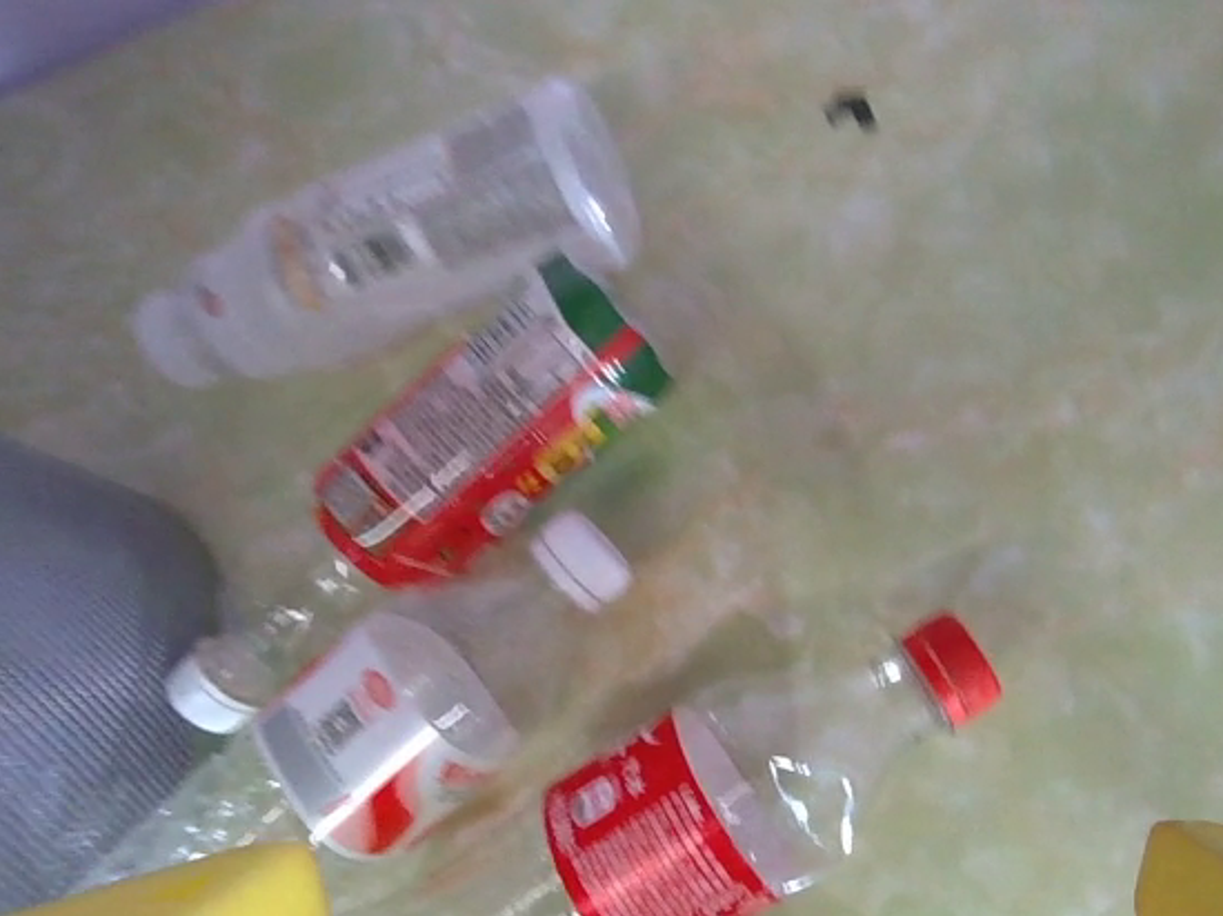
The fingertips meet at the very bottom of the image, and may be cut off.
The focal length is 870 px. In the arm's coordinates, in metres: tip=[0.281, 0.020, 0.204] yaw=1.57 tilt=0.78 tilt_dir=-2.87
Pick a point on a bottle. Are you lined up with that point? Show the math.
Bottle: at (419, 232)
Going straight down, the gripper lands at: (892, 829)
Error right in the image ≈ -0.141 m
Error up in the image ≈ 0.205 m
Image right, in the arm's axes = (cos(yaw), sin(yaw)) = (cos(1.57), sin(1.57)) = (0.001, 1.000)
Image up, in the arm's axes = (-sin(yaw), cos(yaw)) = (-1.000, 0.001)
Move = error right · image right + error up · image up = -0.141 · (0.001, 1.000) + 0.205 · (-1.000, 0.001) = (-0.205, -0.141) m
Target = tip + move = (0.281, 0.020) + (-0.205, -0.141) = (0.076, -0.121) m
Distance to move = √((-0.205)² + (-0.141)²) = 0.249 m
Lined up (within 0.02 m)? 0.249 ≥ 0.02, so no
